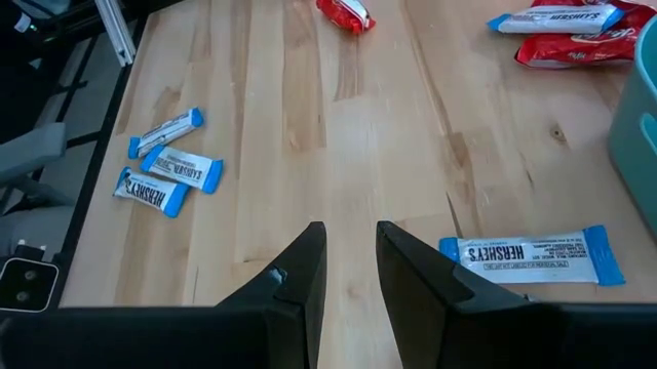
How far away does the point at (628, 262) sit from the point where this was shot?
18.9 centimetres
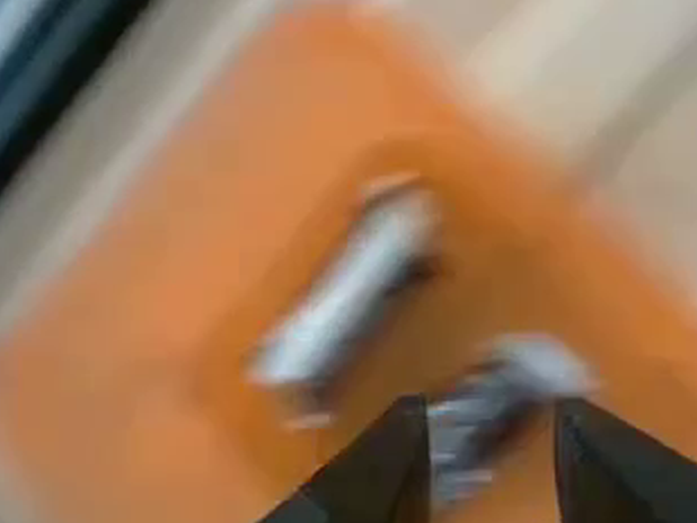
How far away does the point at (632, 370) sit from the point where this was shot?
18.9 centimetres
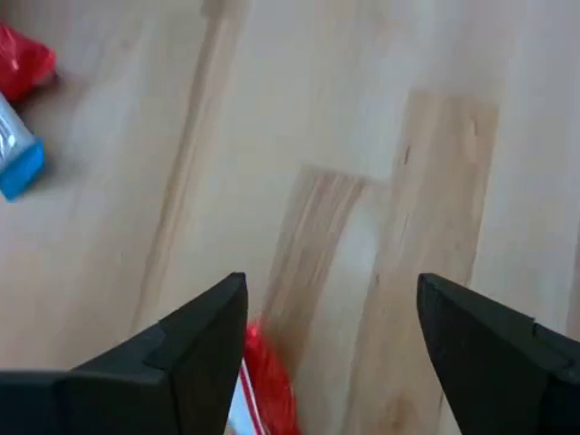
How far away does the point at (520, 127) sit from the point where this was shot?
17.9 centimetres
